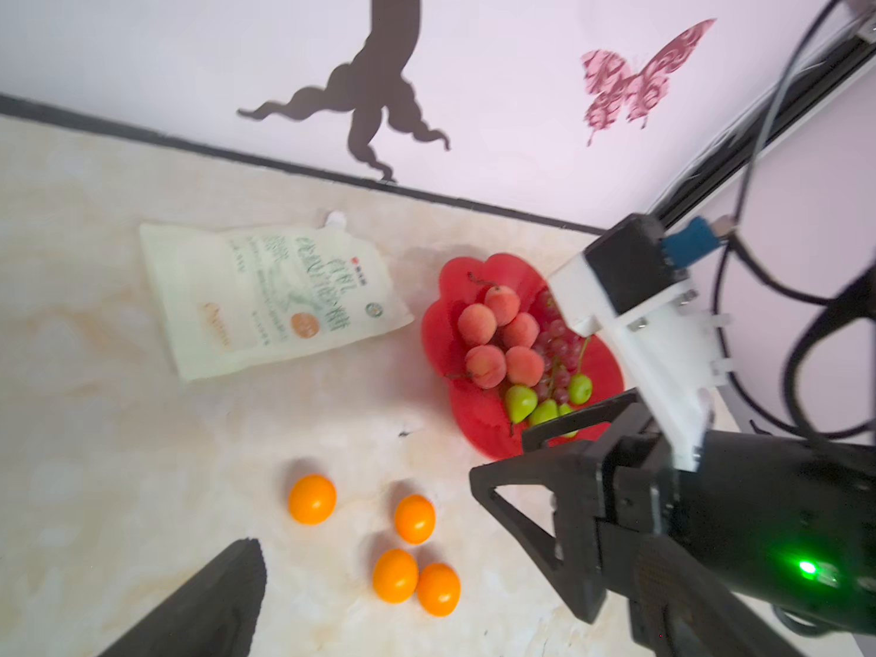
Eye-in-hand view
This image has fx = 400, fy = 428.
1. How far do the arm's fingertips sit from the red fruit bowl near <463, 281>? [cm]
35.6
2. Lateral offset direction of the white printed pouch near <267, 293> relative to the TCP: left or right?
left
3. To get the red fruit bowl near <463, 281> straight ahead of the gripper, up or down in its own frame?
down
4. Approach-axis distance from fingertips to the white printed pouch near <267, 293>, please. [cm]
26.9
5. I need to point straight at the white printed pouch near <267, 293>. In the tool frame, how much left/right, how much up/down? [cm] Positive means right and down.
(-15.5, 3.8)
